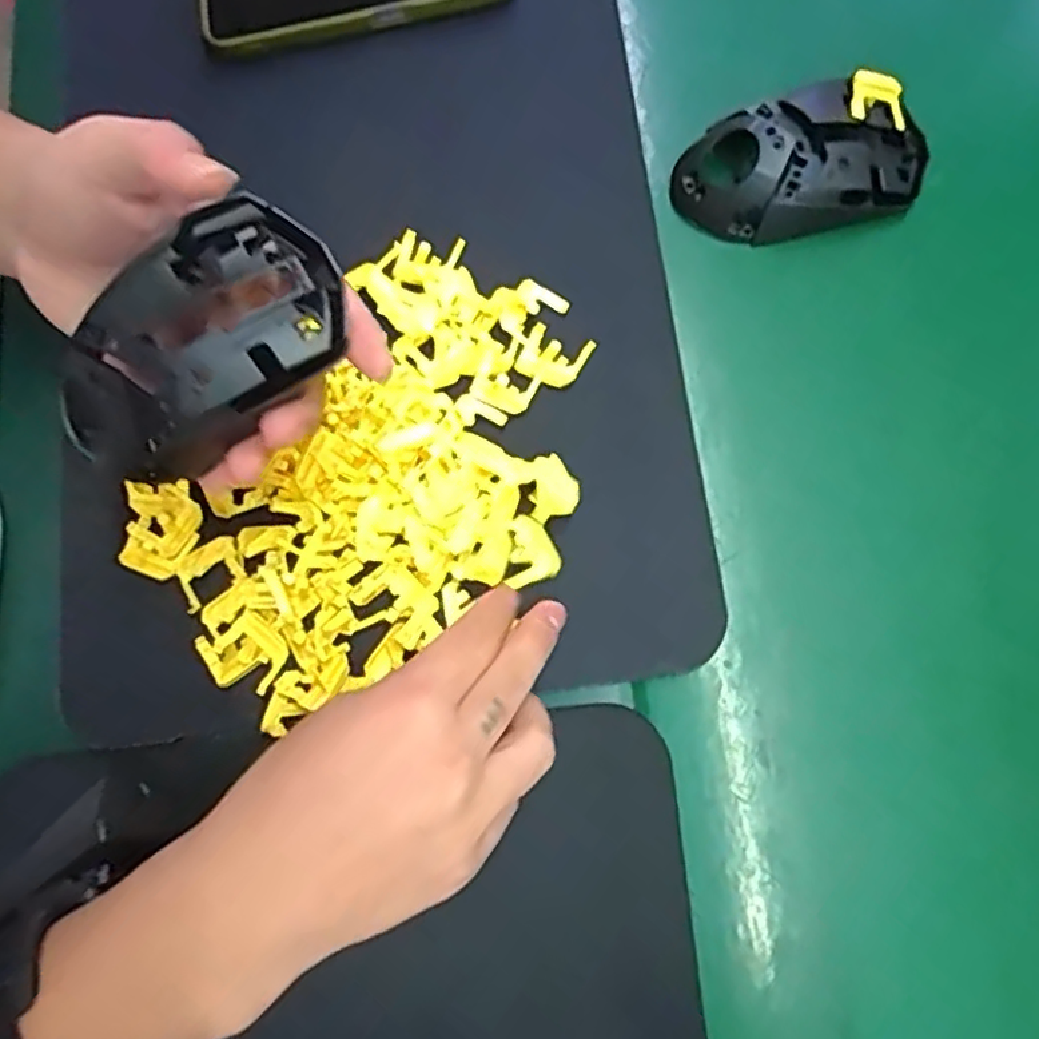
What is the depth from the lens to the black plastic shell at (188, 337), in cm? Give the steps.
Edges: (75, 446), (320, 240)
True size parallel to the image plane ~ 10.8 cm
Size in pixels = sqrt((320 - 75)**2 + (446 - 240)**2) = 320 px
Focal length ~ 790 px
Depth = focal length * true size / size in pixels = 790 * 10.8 / 320 = 26.7 cm
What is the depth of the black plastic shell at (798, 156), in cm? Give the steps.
Edges: (674, 209), (919, 128)
True size parallel to the image plane ~ 12.2 cm
Size in pixels = sqrt((919 - 674)**2 + (209 - 128)**2) = 258 px
Depth = focal length * true size / size in pixels = 790 * 12.2 / 258 = 37.4 cm
